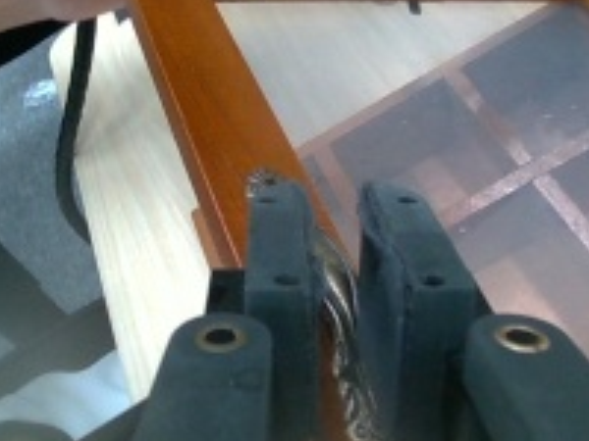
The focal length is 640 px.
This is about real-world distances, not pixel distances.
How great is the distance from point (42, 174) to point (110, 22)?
1.20 m

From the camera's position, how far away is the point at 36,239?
4.807ft

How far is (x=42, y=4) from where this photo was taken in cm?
30.7

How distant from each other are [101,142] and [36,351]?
22.3 centimetres

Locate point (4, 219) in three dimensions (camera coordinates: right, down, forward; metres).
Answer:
(-0.710, -0.004, 1.541)

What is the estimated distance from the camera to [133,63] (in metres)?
0.44

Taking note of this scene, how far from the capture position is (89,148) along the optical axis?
0.41 meters

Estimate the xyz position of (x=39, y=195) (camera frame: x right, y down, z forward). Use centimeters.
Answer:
(-62.1, -6.2, 153.7)

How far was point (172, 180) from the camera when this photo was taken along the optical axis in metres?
0.37

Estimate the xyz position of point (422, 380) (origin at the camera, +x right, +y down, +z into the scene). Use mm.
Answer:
(17, 21, 86)

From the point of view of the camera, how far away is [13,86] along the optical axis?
5.938 feet

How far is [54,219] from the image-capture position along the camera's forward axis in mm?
1476

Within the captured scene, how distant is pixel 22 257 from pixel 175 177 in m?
1.22

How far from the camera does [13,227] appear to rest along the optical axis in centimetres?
151.4

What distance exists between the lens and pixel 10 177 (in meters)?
1.61
